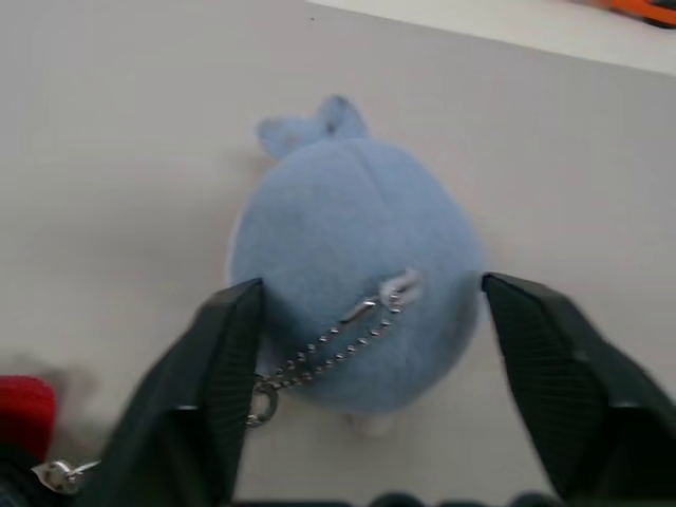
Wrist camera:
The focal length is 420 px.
Question: Determine whether the small blue-and-white plush charm at column 349, row 233 is located at a distance greater than 4.1 centimetres from the camera. (yes/no)
Answer: yes

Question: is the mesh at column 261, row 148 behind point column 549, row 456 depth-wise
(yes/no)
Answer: mesh not found

Question: What's the distance to point column 262, row 202 from the camera position? I need it in centimetres. Number only.
Answer: 10.8

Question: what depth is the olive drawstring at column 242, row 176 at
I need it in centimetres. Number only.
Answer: no olive drawstring visible

Question: Estimate the camera's range to point column 302, row 209. I need it in centimetres. Number only.
Answer: 10.0

